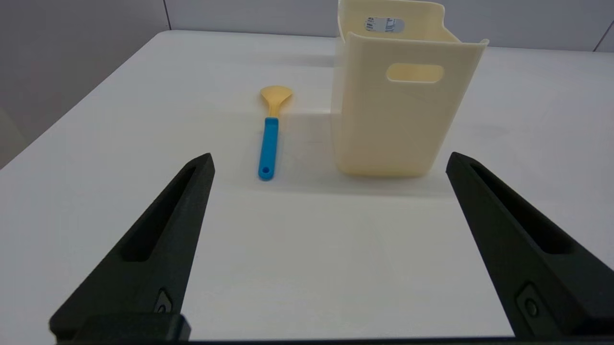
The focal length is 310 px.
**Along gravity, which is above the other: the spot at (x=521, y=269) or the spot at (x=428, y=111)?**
spot at (x=521, y=269)

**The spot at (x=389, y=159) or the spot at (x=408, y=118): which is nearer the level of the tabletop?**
spot at (x=389, y=159)

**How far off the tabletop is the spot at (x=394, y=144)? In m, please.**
0.04

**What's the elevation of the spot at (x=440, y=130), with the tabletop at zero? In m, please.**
0.05

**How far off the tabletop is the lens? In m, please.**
0.19

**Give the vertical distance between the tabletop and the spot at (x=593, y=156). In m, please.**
0.00

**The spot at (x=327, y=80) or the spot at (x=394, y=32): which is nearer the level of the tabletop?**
spot at (x=327, y=80)

